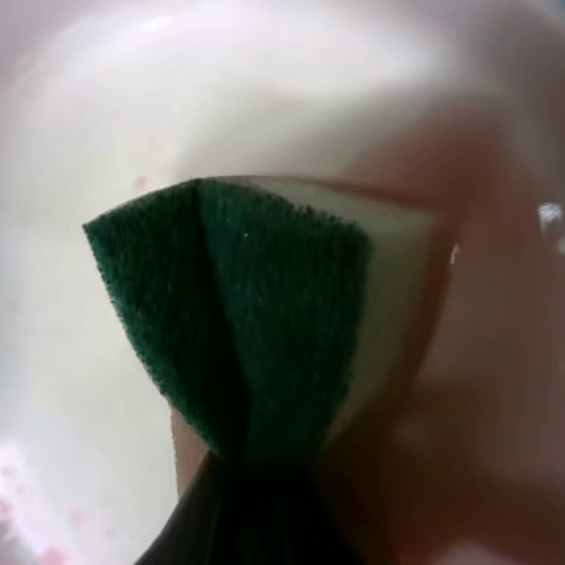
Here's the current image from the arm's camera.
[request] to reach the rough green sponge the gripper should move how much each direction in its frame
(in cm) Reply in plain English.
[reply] Should be 0.6 centimetres left, 3.4 centimetres up and 0.4 centimetres back.
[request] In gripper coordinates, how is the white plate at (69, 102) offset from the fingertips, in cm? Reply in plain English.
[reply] About 4.3 centimetres left, 6.0 centimetres up and 5.3 centimetres forward.
